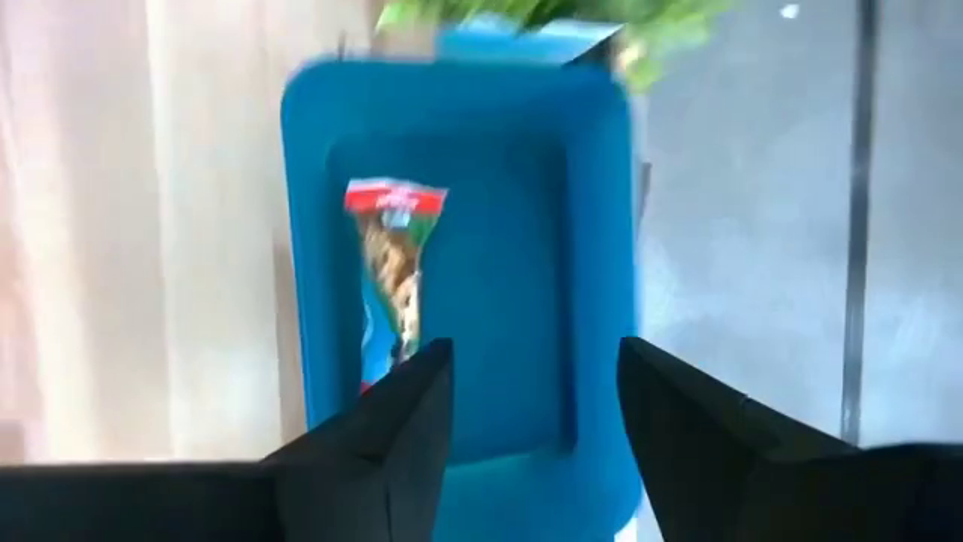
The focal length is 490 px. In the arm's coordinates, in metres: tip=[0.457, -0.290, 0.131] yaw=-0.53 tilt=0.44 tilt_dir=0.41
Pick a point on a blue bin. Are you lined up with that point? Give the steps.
Blue bin: pixel (586, 240)
Spot straight below the gripper: (436, 308)
Error right in the image ≈ 0.067 m
Error up in the image ≈ 0.034 m
Image right, in the arm's axes = (cos(yaw), sin(yaw)) = (cos(-0.53), sin(-0.53)) = (0.863, -0.506)
Image up, in the arm's axes = (-sin(yaw), cos(yaw)) = (0.506, 0.863)
Move = error right · image right + error up · image up = 0.067 · (0.863, -0.506) + 0.034 · (0.506, 0.863) = (0.075, -0.005) m
Goal = tip + move = (0.457, -0.290) + (0.075, -0.005) = (0.532, -0.295) m
Distance to move = √(0.075² + (-0.005)²) = 0.075 m
Lined up (within 0.02 m)? 0.075 ≥ 0.02, so no
